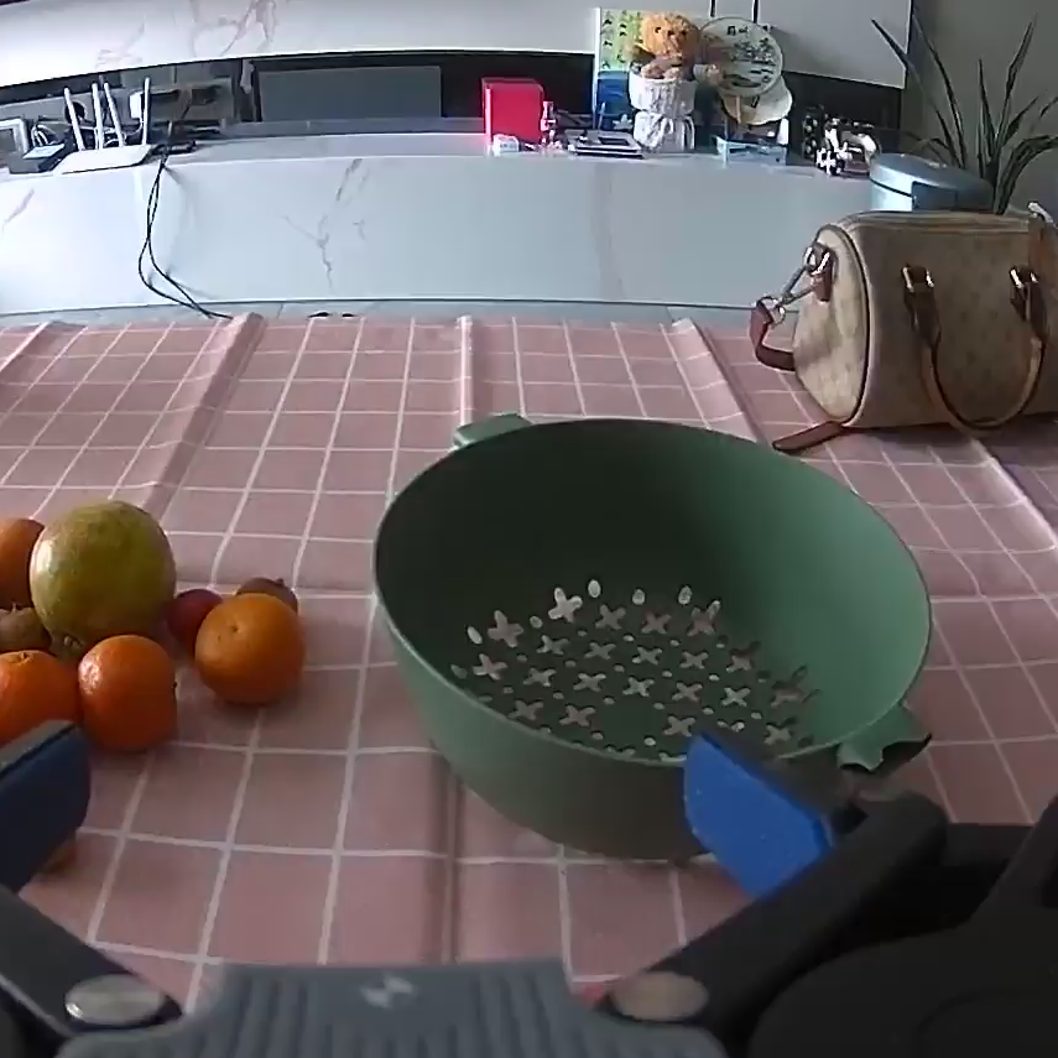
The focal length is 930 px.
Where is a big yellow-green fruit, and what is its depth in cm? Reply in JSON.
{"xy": [105, 574], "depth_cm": 35.6}
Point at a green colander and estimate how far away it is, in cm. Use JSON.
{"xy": [587, 592], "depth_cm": 40.1}
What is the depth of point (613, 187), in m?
1.697
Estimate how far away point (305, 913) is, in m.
0.278
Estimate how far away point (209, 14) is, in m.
1.757
